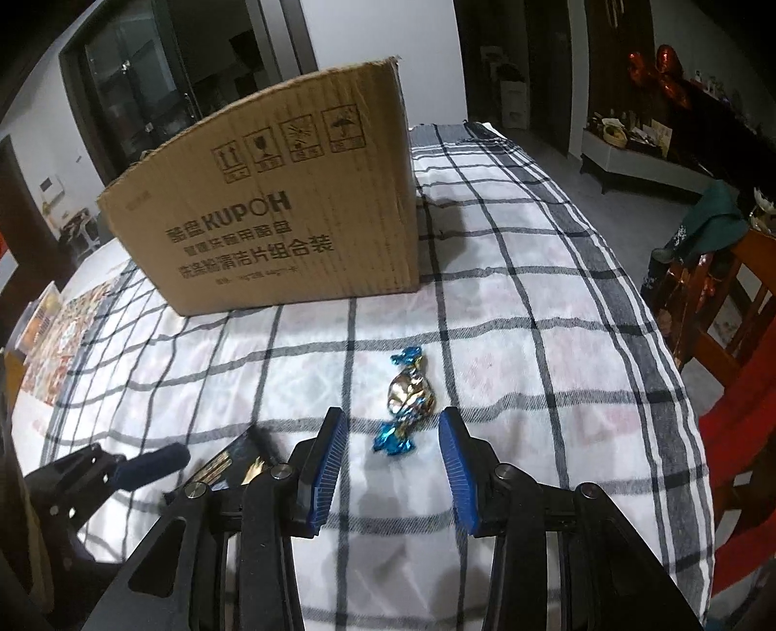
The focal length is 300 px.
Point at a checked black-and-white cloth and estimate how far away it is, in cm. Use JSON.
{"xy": [534, 331], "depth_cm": 17.2}
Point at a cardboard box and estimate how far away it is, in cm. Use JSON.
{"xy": [286, 195], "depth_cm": 14.3}
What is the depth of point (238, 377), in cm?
18.9
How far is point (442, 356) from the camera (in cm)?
17.4
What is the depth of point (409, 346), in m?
0.173
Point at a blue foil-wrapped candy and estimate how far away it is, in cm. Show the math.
Location: (411, 395)
Opposite edges: (388, 397), (433, 406)
Span in the image = √((433 - 388)² + (406 - 397)²) = 46 px
Real span ≈ 2.4 cm
Distance from the camera = focal length × real span / span in the image = 300 × 2.4 / 46 = 15.7 cm
